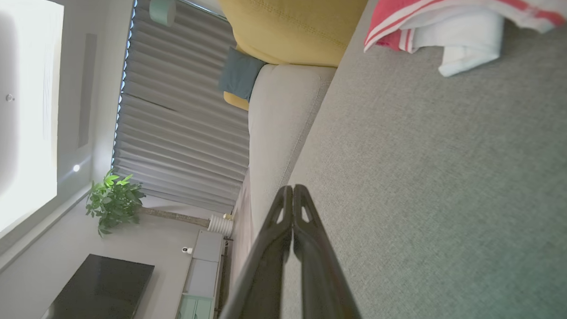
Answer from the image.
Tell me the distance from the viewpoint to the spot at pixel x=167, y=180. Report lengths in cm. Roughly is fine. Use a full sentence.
The range from the camera to the spot at pixel x=167, y=180 is 403 centimeters.
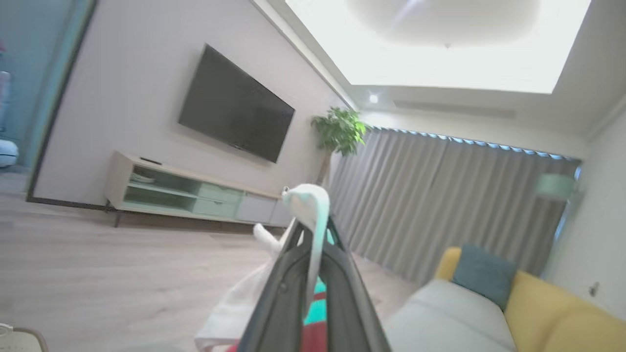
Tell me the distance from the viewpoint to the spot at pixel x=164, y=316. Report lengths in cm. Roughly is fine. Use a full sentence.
The range from the camera to the spot at pixel x=164, y=316 is 105 centimeters.
